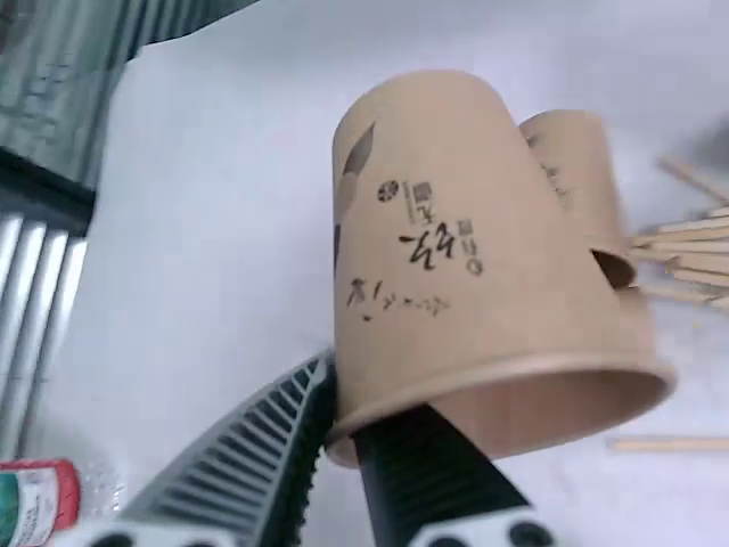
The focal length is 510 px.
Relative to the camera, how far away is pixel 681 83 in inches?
11.66

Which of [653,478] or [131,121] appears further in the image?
[131,121]

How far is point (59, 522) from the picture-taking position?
1.152 ft

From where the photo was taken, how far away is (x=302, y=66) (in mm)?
454

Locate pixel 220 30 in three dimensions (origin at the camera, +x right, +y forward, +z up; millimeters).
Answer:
(-148, 529, 250)

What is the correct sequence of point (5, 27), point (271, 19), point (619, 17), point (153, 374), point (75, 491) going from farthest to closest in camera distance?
point (5, 27), point (271, 19), point (153, 374), point (75, 491), point (619, 17)

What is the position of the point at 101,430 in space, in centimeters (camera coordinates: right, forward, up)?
(-22.2, 43.8, -13.2)

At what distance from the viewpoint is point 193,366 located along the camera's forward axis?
41.0 cm

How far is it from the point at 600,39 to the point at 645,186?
0.351 ft

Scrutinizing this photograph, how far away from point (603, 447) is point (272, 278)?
250 millimetres

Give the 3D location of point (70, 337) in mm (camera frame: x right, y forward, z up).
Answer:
(-282, 496, -61)

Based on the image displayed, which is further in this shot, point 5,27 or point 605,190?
point 5,27

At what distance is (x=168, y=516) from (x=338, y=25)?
1.466 ft

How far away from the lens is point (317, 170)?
410 mm

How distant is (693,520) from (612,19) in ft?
0.953

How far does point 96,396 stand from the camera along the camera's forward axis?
17.87 inches

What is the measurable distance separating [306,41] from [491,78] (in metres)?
0.188

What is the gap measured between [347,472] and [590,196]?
21.5 centimetres

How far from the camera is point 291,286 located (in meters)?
0.388

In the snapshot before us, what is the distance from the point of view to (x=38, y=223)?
549 mm

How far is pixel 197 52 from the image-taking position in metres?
0.535

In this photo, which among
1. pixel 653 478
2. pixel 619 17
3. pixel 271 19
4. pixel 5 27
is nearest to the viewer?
pixel 653 478

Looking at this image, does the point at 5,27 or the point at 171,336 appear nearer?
the point at 171,336
